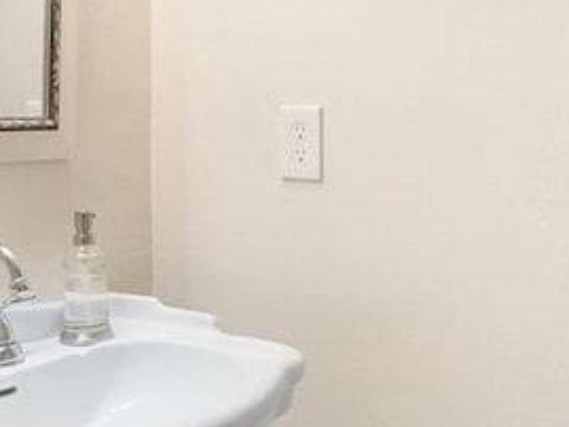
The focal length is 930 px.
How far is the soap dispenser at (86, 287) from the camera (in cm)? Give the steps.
Endpoints: (86, 210), (85, 346)
Physical span ≈ 21.4 cm
Span in pixels = √((86 - 85)² + (346 - 210)²) = 136 px
Depth = focal length · physical span / span in pixels = 930 · 21.4 / 136 = 146.3 cm
